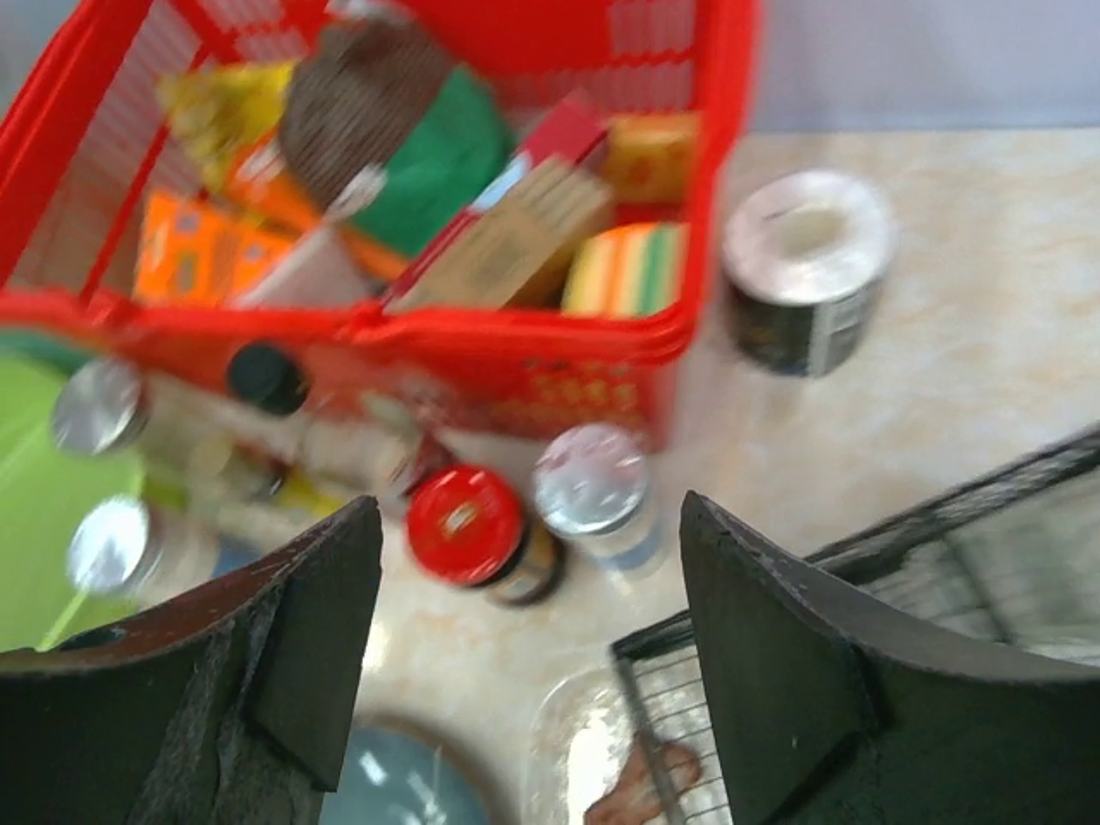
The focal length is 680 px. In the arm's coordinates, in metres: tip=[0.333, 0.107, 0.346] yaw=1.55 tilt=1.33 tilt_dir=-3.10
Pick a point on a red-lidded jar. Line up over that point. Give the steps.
Red-lidded jar: at (475, 537)
Going straight down, the gripper lands at: (657, 659)
Gap right in the image ≈ -0.082 m
Gap up in the image ≈ 0.051 m
Image right, in the arm's axes = (cos(yaw), sin(yaw)) = (cos(1.55), sin(1.55)) = (0.021, 1.000)
Image up, in the arm's axes = (-sin(yaw), cos(yaw)) = (-1.000, 0.021)
Move = gap right × image right + gap up × image up = -0.082 × (0.021, 1.000) + 0.051 × (-1.000, 0.021) = (-0.053, -0.081) m
Target = tip + move = (0.333, 0.107) + (-0.053, -0.081) = (0.280, 0.026) m
Distance to move = √((-0.053)² + (-0.081)²) = 0.097 m
Lined up before moving (within 0.02 m)? 0.097 ≥ 0.02, so no
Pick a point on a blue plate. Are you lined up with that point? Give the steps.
Blue plate: at (399, 781)
Going straight down, the gripper lands at: (657, 659)
Gap right in the image ≈ -0.173 m
Gap up in the image ≈ -0.071 m
Image right, in the arm's axes = (cos(yaw), sin(yaw)) = (cos(1.55), sin(1.55)) = (0.021, 1.000)
Image up, in the arm's axes = (-sin(yaw), cos(yaw)) = (-1.000, 0.021)
Move = gap right × image right + gap up × image up = -0.173 × (0.021, 1.000) + (-0.071) × (-1.000, 0.021) = (0.067, -0.174) m
Target = tip + move = (0.333, 0.107) + (0.067, -0.174) = (0.400, -0.067) m
Distance to move = √(0.067² + (-0.174)²) = 0.186 m
Lined up (within 0.02 m)? 0.186 ≥ 0.02, so no
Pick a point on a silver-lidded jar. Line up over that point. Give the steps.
Silver-lidded jar: at (593, 485)
Going straight down, the gripper lands at: (657, 659)
Gap right in the image ≈ -0.015 m
Gap up in the image ≈ 0.069 m
Image right, in the arm's axes = (cos(yaw), sin(yaw)) = (cos(1.55), sin(1.55)) = (0.021, 1.000)
Image up, in the arm's axes = (-sin(yaw), cos(yaw)) = (-1.000, 0.021)
Move = gap right × image right + gap up × image up = -0.015 × (0.021, 1.000) + 0.069 × (-1.000, 0.021) = (-0.069, -0.014) m
Target = tip + move = (0.333, 0.107) + (-0.069, -0.014) = (0.264, 0.093) m
Distance to move = √((-0.069)² + (-0.014)²) = 0.070 m
Lined up before moving (within 0.02 m)? 0.070 ≥ 0.02, so no
